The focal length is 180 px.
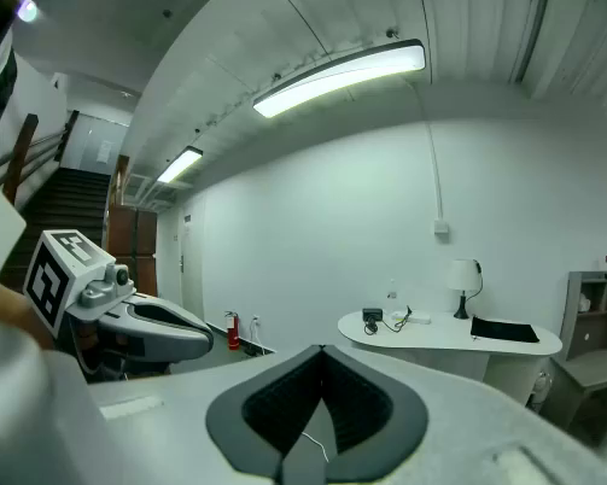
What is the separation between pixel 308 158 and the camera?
65.60 inches

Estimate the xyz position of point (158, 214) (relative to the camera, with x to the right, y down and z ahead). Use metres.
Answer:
(-3.894, -0.810, 4.336)

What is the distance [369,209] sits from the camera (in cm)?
130.4

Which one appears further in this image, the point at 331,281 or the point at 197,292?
the point at 197,292

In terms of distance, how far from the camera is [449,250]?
3.173 ft

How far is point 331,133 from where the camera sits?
1546 mm

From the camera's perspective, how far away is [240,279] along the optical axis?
2.113 meters

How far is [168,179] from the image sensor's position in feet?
7.990

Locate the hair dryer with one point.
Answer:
(373,315)

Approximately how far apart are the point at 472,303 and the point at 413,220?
2.274 ft

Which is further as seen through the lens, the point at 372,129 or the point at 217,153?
the point at 217,153

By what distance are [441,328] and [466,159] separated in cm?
112.5

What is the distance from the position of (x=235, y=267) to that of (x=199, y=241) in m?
1.093

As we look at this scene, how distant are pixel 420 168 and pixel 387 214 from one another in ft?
1.355

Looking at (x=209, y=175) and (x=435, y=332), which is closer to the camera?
(x=435, y=332)

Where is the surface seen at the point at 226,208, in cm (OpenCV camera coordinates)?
(-103.1, -46.3, 238.3)

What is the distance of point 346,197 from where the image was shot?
1419 millimetres

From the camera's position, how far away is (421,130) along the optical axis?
3.609 feet
